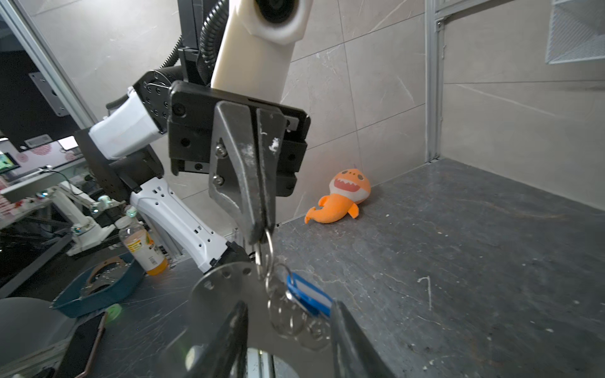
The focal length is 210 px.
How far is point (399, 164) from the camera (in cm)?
82.9
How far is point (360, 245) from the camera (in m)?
0.540
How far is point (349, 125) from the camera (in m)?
0.732
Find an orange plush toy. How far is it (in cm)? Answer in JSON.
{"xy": [349, 184], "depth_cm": 64.1}
